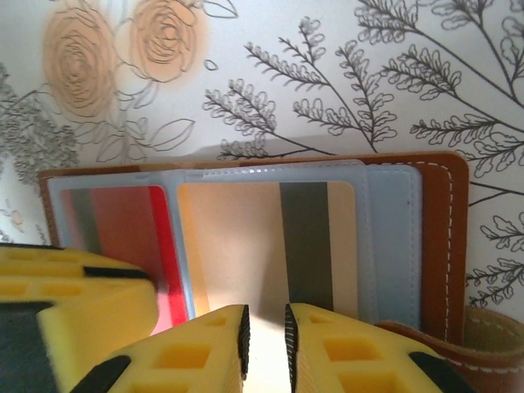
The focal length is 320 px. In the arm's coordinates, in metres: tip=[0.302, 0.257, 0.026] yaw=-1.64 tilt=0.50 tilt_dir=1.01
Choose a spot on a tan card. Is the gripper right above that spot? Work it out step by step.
Tan card: at (264, 311)
Going straight down, the gripper lands at: (273, 311)
Gap right in the picture ≈ -0.003 m
Gap up in the picture ≈ -0.001 m
Picture right, in the arm's axes = (cos(yaw), sin(yaw)) = (cos(-1.64), sin(-1.64)) = (-0.069, -0.998)
Picture up, in the arm's axes = (-sin(yaw), cos(yaw)) = (0.998, -0.069)
Move = gap right × picture right + gap up × picture up = -0.003 × (-0.069, -0.998) + (-0.001) × (0.998, -0.069) = (-0.001, 0.003) m
Goal = tip + move = (0.302, 0.257) + (-0.001, 0.003) = (0.301, 0.260) m
Distance to move = √((-0.001)² + 0.003²) = 0.003 m
Lined up (within 0.02 m)? 0.003 < 0.02, so yes
